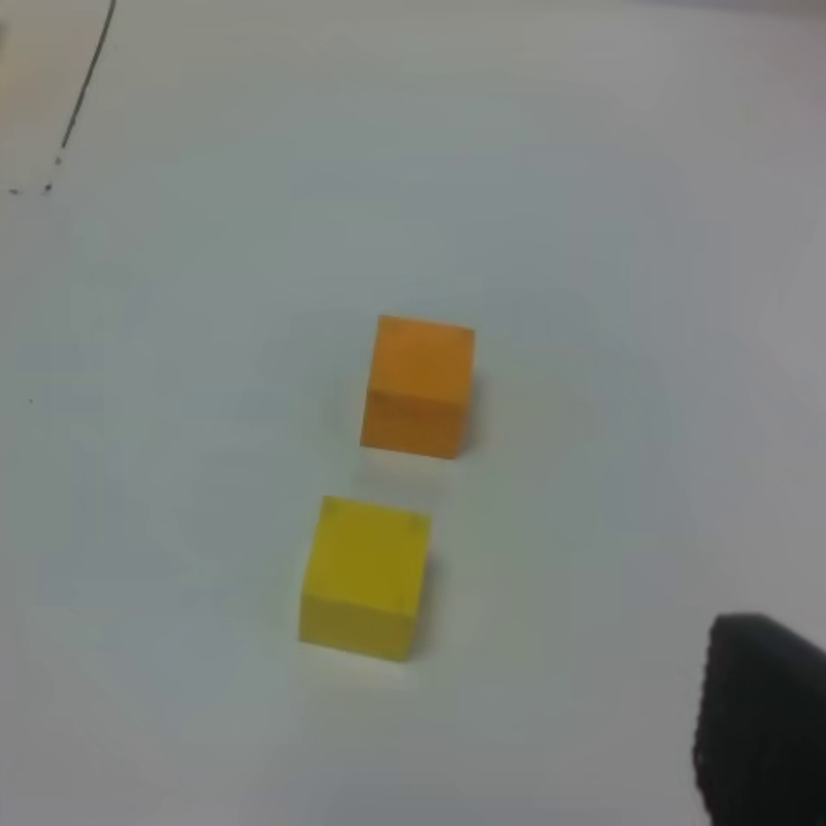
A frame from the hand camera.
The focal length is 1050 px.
Figure out the distance from the fingertips to the loose orange cube @ (419, 384). [centimetres] Reply in plain English.
approx 30.3 cm
Do we move right or left to line up with the loose yellow cube @ (363, 577)? Reply in plain English.
The loose yellow cube @ (363, 577)? right.
gripper pushed 31 cm where it points... still short of the loose yellow cube @ (363, 577)? Write 1 for yes and 0 for no.
0
